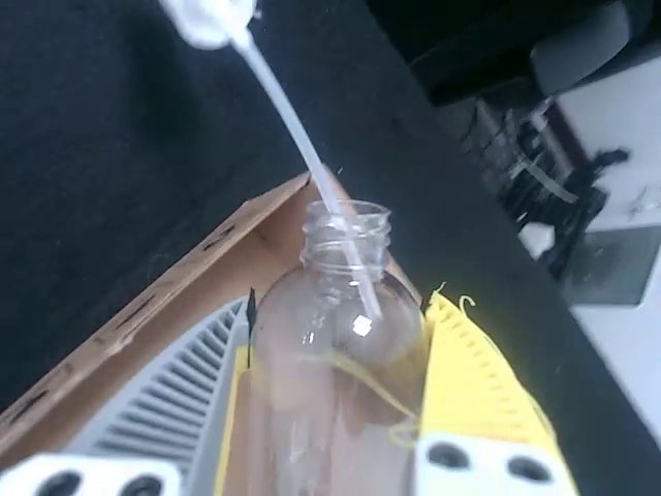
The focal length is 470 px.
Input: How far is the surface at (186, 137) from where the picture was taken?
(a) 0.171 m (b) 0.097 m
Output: (a) 0.171 m
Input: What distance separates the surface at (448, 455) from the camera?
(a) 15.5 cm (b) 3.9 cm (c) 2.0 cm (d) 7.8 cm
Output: (d) 7.8 cm
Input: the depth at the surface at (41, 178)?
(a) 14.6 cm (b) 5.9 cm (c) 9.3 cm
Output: (a) 14.6 cm
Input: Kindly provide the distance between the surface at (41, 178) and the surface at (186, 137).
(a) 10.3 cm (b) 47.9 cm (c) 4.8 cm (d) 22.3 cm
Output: (c) 4.8 cm
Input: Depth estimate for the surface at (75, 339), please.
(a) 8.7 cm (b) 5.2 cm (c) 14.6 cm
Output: (c) 14.6 cm
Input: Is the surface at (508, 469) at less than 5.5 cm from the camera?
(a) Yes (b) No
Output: (b) No
